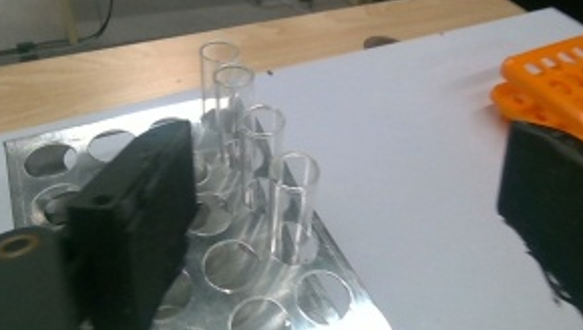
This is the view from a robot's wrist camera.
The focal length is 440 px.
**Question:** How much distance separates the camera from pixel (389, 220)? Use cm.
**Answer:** 26.6 cm

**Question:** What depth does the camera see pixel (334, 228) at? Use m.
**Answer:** 0.256 m

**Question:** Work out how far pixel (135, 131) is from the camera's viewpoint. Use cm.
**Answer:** 18.8 cm

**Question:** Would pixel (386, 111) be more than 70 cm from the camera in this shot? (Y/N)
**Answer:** N

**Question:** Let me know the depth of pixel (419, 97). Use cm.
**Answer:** 35.6 cm

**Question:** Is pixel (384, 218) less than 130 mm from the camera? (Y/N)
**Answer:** N

